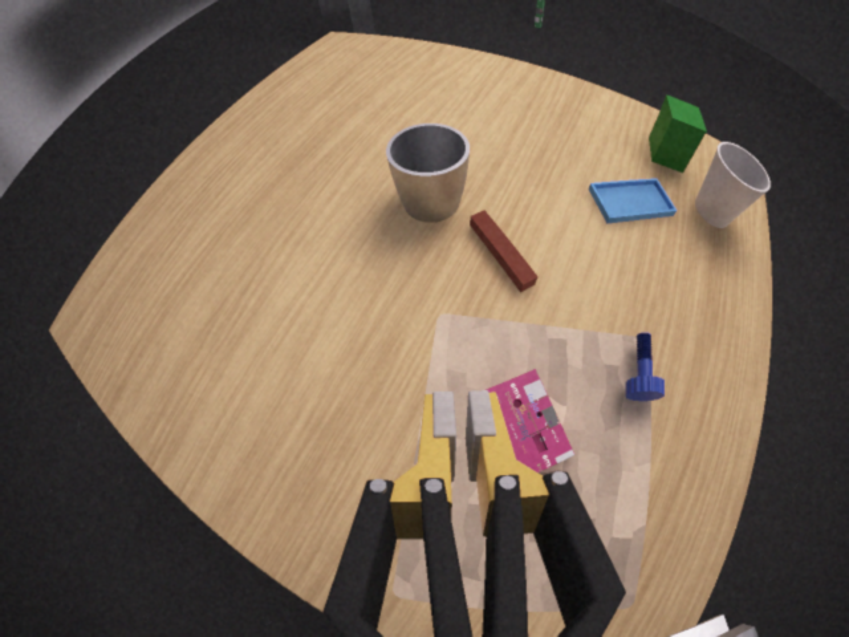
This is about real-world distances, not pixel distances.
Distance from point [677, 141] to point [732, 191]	12 cm
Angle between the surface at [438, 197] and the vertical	6°
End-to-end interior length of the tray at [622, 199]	10 cm
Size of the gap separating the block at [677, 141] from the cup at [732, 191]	3 cm
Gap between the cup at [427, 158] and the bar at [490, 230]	2 cm
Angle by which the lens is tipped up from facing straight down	25°
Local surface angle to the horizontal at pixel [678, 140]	90°
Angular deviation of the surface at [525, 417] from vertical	90°
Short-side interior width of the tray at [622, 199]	5 cm
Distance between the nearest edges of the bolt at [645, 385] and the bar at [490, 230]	12 cm
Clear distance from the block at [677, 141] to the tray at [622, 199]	5 cm
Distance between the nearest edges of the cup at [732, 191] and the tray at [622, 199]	5 cm
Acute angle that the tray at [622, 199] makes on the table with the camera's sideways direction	10°
